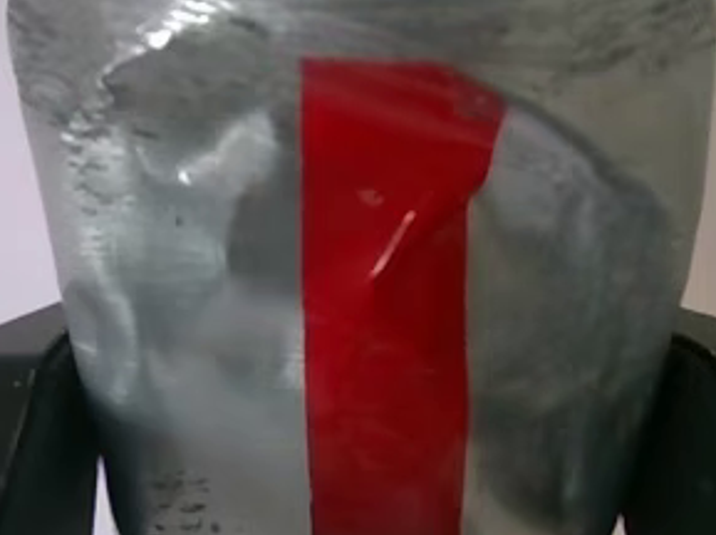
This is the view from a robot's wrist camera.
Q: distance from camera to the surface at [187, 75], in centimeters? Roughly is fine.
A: 6 centimeters or so.
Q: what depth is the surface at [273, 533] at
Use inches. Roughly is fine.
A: Somewhere near 3 inches.
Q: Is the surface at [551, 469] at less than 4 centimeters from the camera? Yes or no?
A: no
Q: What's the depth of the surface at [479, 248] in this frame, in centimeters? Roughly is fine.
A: 6 centimeters.
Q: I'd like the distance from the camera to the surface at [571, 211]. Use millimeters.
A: Around 64 millimeters.
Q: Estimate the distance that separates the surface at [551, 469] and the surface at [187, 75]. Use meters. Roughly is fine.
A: About 0.04 meters, straight-line.
